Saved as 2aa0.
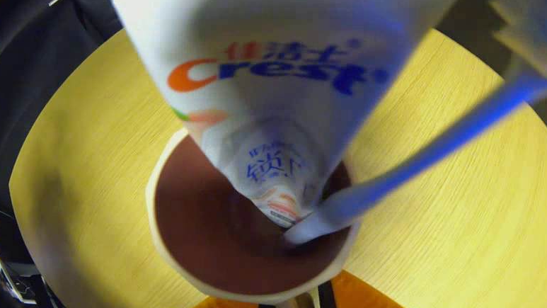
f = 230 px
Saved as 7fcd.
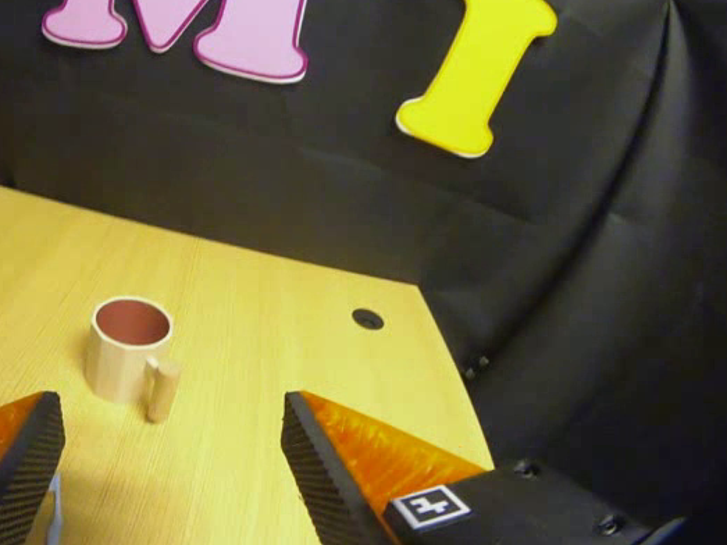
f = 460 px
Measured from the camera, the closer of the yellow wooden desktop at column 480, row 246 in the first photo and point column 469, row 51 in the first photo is the yellow wooden desktop at column 480, row 246 in the first photo.
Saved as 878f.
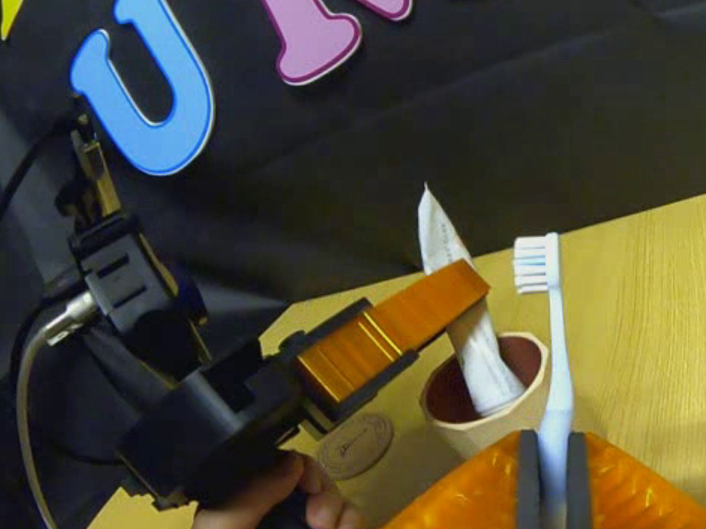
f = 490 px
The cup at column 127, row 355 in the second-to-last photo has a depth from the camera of 33.4 centimeters.
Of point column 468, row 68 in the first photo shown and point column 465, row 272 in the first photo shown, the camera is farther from point column 468, row 68 in the first photo shown.
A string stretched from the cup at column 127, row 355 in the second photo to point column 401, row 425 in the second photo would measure 32.7 centimeters.
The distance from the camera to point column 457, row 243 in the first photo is 13.6 centimeters.
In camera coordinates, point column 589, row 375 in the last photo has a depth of 29.6 centimeters.
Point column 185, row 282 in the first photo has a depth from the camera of 15.8 centimeters.
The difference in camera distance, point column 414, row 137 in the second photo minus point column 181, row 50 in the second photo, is 16.8 centimeters.
